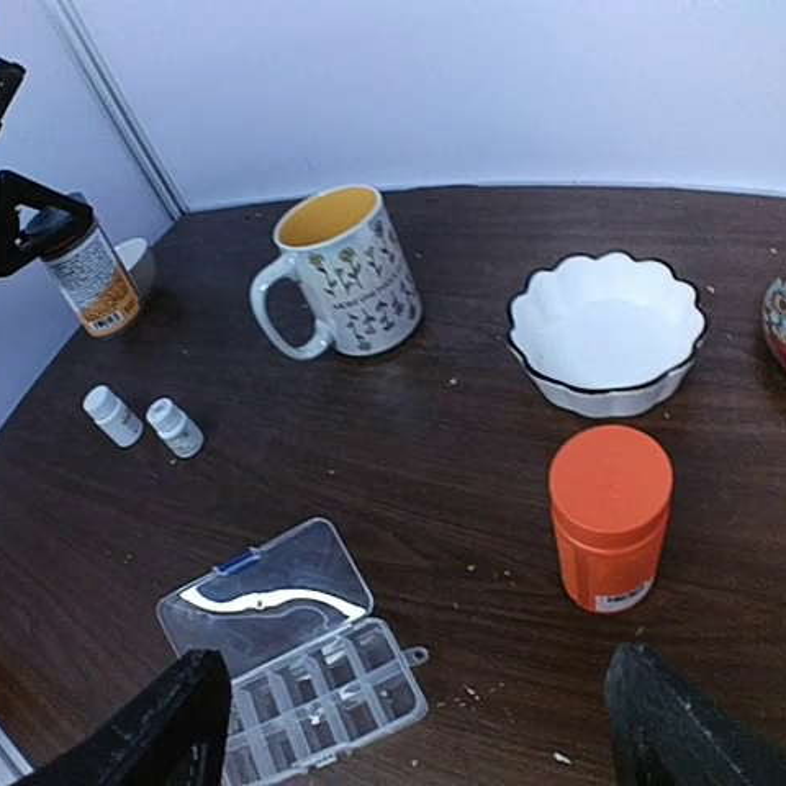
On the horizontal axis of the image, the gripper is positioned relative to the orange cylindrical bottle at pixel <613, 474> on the left.
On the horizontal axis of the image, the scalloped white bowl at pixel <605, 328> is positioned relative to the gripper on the right.
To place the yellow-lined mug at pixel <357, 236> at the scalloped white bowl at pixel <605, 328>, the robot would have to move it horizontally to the right in the image.
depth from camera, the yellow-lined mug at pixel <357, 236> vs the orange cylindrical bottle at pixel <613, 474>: farther
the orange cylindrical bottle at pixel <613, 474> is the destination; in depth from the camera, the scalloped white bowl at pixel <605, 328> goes closer
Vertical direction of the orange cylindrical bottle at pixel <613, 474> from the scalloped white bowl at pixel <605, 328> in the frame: down
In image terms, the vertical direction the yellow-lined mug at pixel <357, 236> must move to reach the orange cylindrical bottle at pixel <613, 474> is down.
